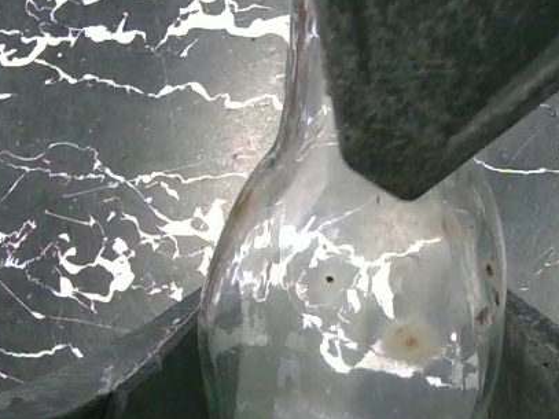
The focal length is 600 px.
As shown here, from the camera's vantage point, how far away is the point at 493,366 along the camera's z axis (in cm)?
11.5

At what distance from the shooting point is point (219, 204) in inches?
11.04

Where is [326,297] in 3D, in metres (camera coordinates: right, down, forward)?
(0.009, 0.015, 0.104)

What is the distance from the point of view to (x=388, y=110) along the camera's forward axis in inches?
2.75

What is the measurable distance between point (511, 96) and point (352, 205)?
44 millimetres

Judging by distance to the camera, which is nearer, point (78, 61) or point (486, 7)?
point (486, 7)

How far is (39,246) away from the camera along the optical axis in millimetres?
309

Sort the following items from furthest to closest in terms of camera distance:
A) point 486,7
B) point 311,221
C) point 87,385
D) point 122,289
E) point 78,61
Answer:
point 78,61
point 122,289
point 311,221
point 87,385
point 486,7

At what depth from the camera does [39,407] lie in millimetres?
74

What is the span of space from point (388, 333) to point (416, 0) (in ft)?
0.20

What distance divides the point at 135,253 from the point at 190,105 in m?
0.07

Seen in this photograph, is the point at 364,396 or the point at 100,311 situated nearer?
the point at 364,396

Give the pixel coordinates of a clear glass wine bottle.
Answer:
(356,324)

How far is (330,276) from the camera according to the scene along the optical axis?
10.3cm

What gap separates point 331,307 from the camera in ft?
0.34

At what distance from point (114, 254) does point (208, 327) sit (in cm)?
18.8

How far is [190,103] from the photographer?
0.29m

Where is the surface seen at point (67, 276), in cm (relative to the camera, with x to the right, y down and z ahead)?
(-10.0, 3.3, 30.1)
